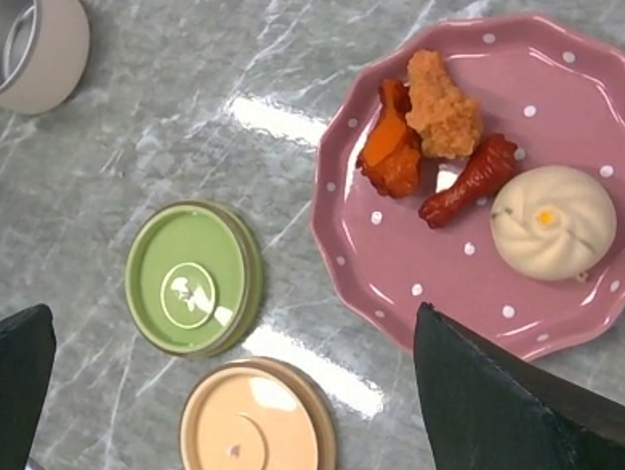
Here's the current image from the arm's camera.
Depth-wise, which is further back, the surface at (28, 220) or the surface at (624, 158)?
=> the surface at (28, 220)
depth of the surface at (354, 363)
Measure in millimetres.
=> ~402 millimetres
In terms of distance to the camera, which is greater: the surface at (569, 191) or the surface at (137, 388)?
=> the surface at (137, 388)
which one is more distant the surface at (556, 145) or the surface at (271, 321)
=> the surface at (271, 321)
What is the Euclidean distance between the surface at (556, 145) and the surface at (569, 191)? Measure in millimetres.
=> ~44 millimetres
